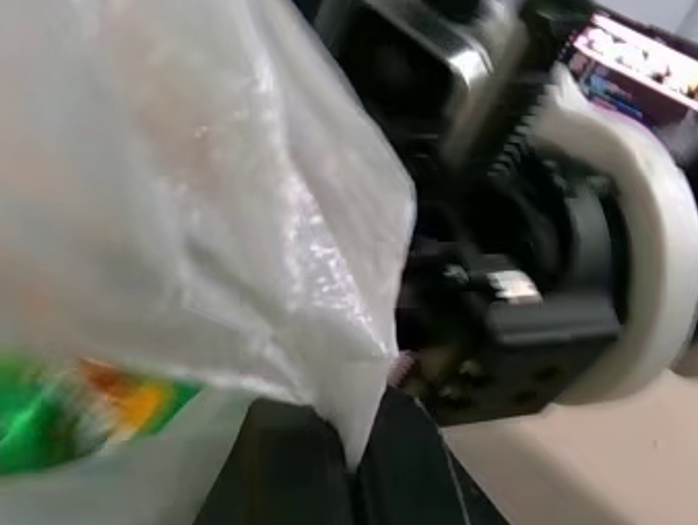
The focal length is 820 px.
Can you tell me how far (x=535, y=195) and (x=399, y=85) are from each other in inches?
1.77

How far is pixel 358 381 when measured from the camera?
0.253ft

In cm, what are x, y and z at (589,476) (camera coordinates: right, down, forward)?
(8.3, 7.5, 28.8)

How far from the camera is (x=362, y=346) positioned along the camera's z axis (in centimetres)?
7.8

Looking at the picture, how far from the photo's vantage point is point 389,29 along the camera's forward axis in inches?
7.55

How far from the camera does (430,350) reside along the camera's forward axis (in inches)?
6.40

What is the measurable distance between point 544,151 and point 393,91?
0.040 metres

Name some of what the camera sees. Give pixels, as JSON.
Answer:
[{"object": "film", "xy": [23, 414]}]

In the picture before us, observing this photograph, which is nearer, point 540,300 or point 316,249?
point 316,249

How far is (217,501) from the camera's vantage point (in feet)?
0.220

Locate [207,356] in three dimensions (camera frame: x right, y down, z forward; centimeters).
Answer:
(-1.4, 0.9, 8.0)

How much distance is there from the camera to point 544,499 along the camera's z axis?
26.2 cm

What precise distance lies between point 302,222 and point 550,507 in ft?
0.674

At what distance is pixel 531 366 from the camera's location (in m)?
0.163

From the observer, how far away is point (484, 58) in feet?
0.617
